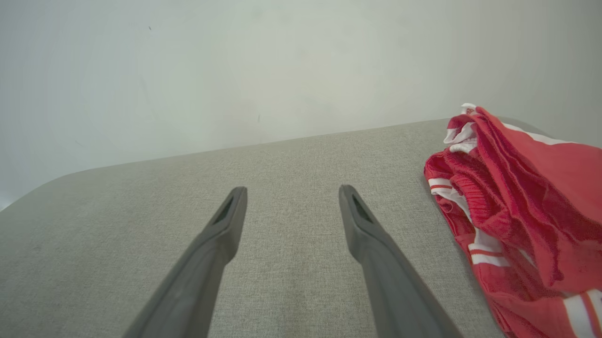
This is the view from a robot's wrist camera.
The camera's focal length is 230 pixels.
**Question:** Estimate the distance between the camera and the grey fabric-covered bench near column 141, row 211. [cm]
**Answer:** 31.0

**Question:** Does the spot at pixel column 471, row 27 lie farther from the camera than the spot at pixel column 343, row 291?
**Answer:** Yep.

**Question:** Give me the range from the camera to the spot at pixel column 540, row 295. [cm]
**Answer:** 13.0

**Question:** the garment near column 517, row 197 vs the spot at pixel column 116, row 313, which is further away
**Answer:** spot at pixel column 116, row 313

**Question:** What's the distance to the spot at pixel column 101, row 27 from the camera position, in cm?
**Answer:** 50.7

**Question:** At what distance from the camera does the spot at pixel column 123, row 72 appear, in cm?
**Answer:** 56.3

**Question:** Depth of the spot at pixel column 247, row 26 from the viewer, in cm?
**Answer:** 49.3

